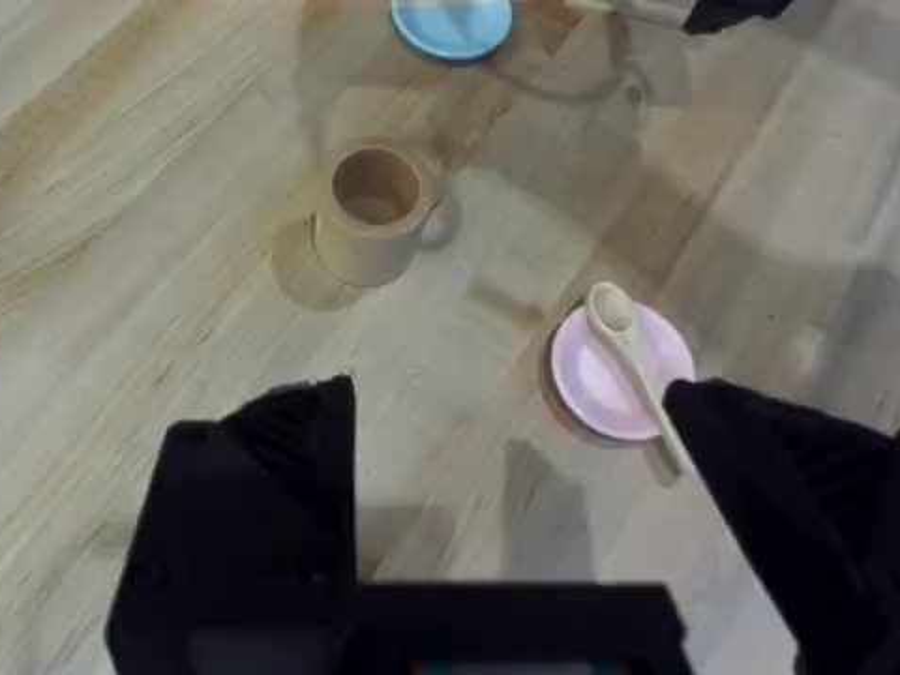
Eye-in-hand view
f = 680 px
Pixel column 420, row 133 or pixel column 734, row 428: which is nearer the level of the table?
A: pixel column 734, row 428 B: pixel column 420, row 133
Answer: B
